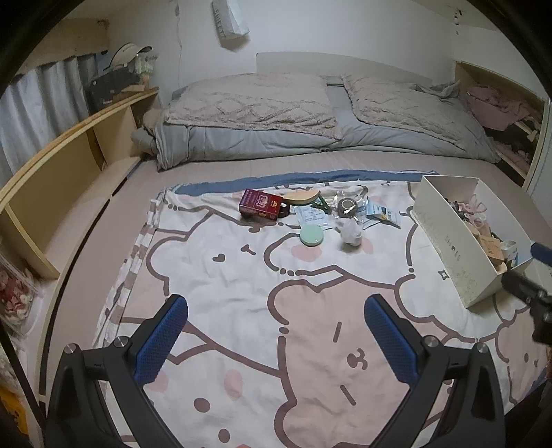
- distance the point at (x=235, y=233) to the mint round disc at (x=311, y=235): 16.3 cm
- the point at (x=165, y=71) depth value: 76.9 cm
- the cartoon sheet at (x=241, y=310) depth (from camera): 32.8 cm
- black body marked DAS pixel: No black body marked DAS visible
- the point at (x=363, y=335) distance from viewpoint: 27.8 cm
